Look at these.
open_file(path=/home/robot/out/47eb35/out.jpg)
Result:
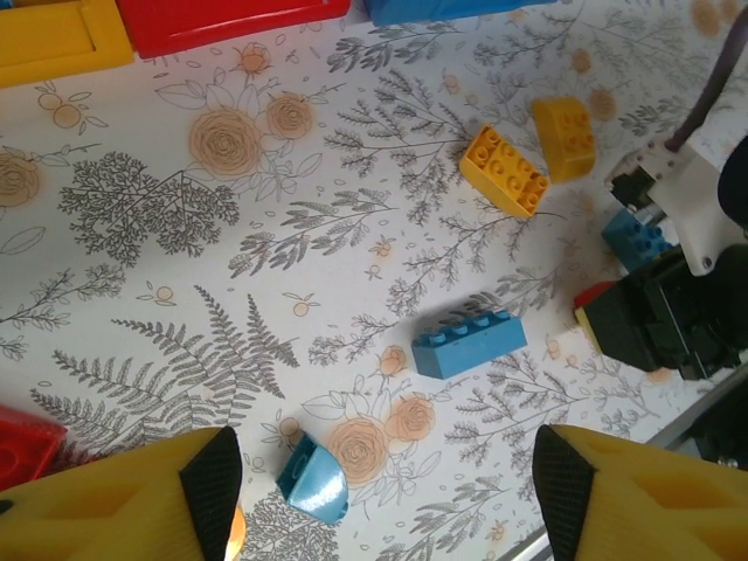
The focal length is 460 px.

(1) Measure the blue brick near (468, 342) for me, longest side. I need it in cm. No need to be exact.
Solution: 7 cm.
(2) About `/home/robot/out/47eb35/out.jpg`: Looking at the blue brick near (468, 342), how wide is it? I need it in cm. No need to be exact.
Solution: 3 cm.
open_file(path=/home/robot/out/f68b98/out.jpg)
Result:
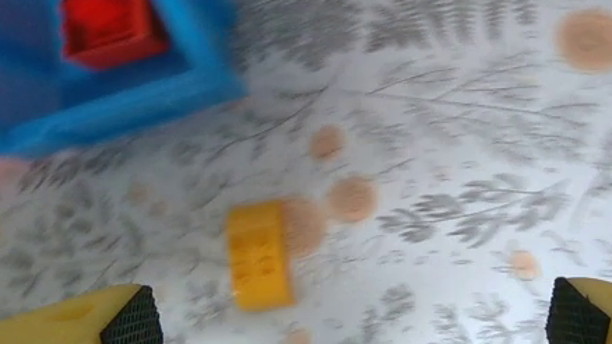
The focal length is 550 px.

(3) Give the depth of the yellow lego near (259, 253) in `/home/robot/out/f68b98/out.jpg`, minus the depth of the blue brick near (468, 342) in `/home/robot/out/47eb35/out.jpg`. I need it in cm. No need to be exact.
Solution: 5 cm.
